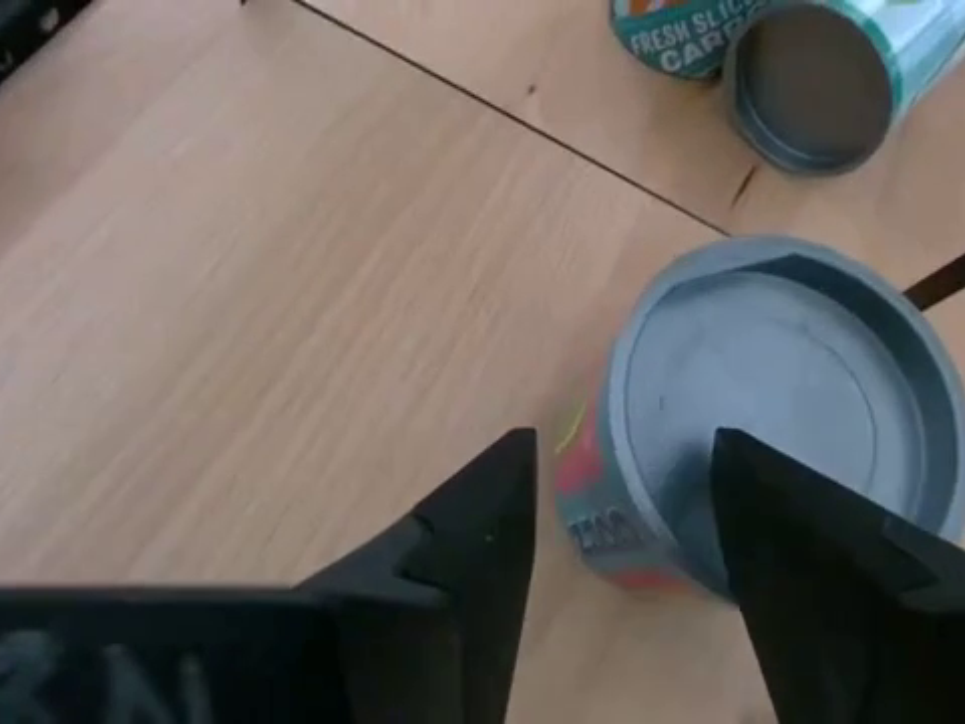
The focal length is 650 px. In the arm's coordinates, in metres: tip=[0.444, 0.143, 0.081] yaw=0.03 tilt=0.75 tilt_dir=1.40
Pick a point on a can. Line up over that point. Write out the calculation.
Can: at (775, 344)
Spot straight below the gripper: (622, 468)
Error right in the picture: about 0.027 m
Error up in the picture: about 0.022 m
Picture right, in the arm's axes = (cos(yaw), sin(yaw)) = (cos(0.03), sin(0.03)) = (1.000, 0.030)
Picture up, in the arm's axes = (-sin(yaw), cos(yaw)) = (-0.030, 1.000)
Move = error right * picture right + error up * picture up = 0.027 * (1.000, 0.030) + 0.022 * (-0.030, 1.000) = (0.026, 0.023) m
Goal = tip + move = (0.444, 0.143) + (0.026, 0.023) = (0.470, 0.166) m
Distance to move = sqrt(0.026^2 + 0.023^2) = 0.035 m
Already lined up (within 0.02 m)? 0.035 >= 0.02, so no
